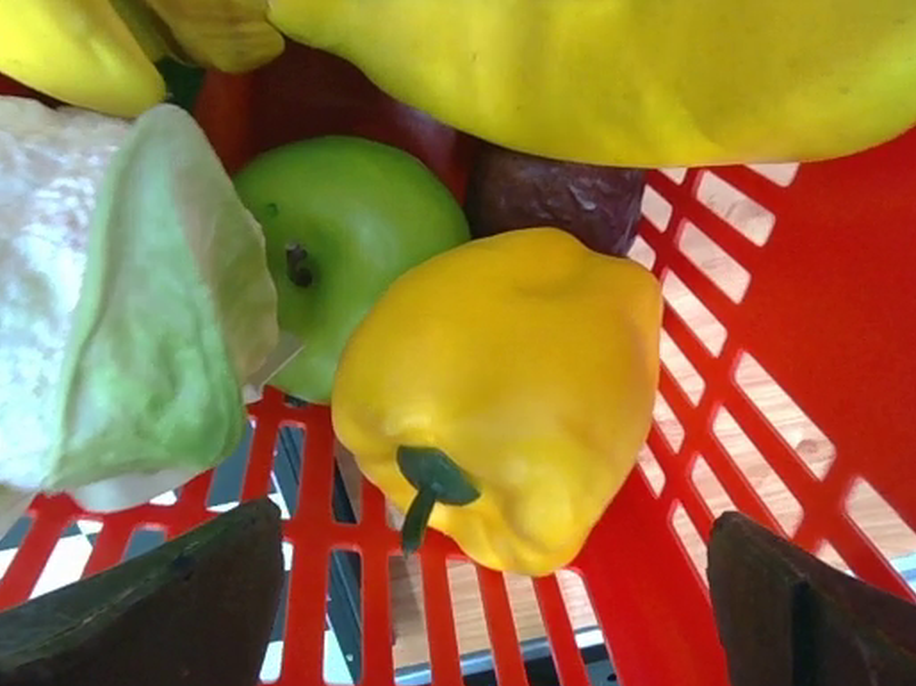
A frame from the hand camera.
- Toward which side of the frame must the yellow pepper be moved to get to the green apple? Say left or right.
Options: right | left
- left
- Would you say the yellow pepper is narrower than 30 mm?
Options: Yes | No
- No
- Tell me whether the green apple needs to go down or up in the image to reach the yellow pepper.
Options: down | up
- down
